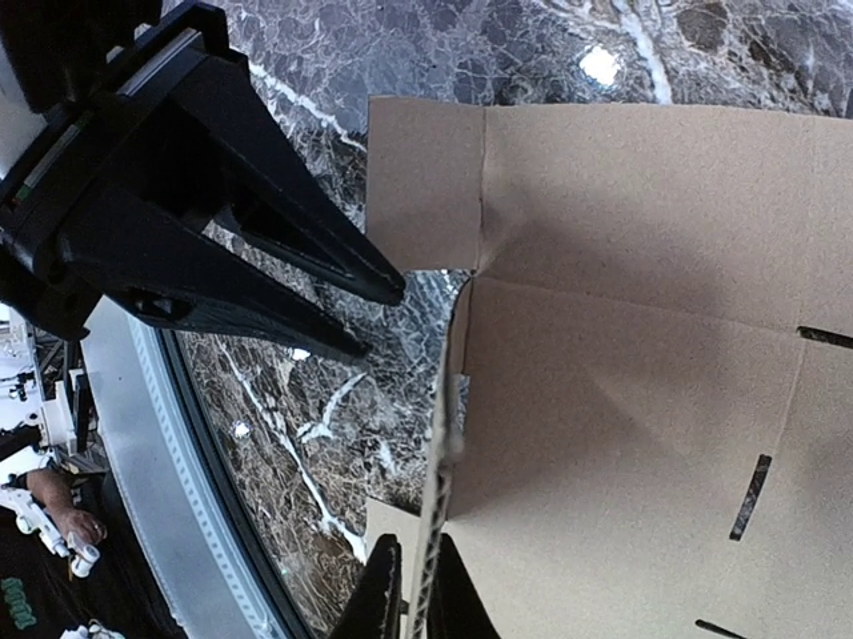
From the current fingertip position, the cardboard at pixel (x=653, y=249) is reached by moving 2.7 inches to the right, 2.1 inches up and 2.1 inches forward.
The left/right displacement of the slit at pixel (x=763, y=466) relative to the tool tip is 4.0 inches to the right.
The along-axis distance from the fingertips to the slit at pixel (x=763, y=466) works out to 0.5 inches.
